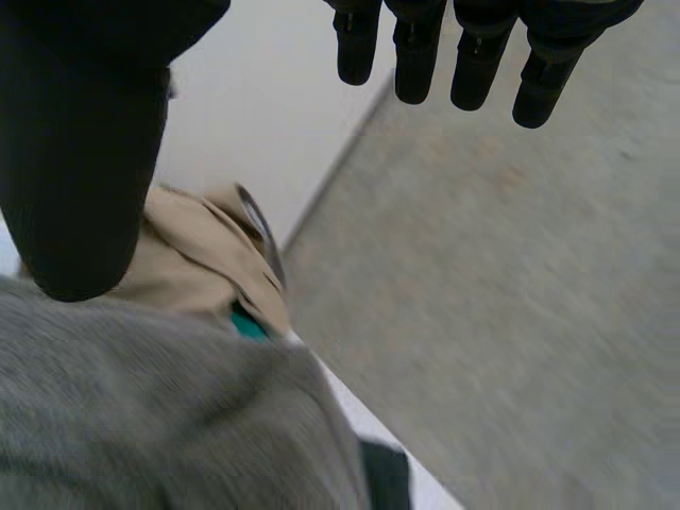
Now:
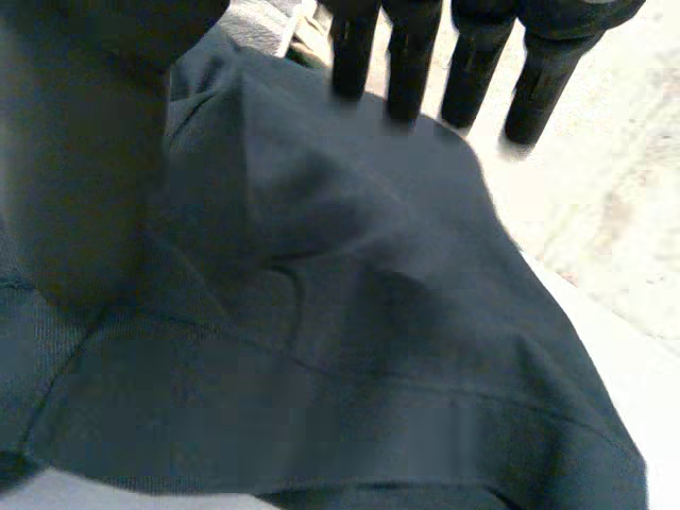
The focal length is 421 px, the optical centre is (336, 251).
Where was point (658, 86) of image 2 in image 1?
[606, 366]
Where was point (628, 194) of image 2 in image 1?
[590, 480]
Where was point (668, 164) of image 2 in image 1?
[628, 453]
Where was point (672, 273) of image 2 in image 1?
out of view
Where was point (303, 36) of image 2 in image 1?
[253, 293]
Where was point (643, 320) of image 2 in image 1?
out of view
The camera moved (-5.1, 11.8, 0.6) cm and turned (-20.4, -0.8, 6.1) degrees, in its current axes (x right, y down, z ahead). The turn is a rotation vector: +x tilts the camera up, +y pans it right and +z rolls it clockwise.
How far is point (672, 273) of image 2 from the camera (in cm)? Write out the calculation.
Match in image 1: out of view, so can't triangulate
Estimated depth ≈ 49.2 cm
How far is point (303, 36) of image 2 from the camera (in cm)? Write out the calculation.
Match in image 1: (253, 293)
Lens distortion: small
Corrected for the turn = (253, 293) rotated by (20.4, 0.8, -6.1) degrees = (254, 150)
Disparity in y = 150 - 36 = 114 px
Pixels from centre = 150 - 251 = -101 px
Depth = (focal length · move down - pixels from centre · move ahead) / disparity = (421 · 11.8 - (-101) · 0.6) / 114 = (4967.8 - (-60.6)) / 114 = 5028.4 / 114 = 44.1 cm
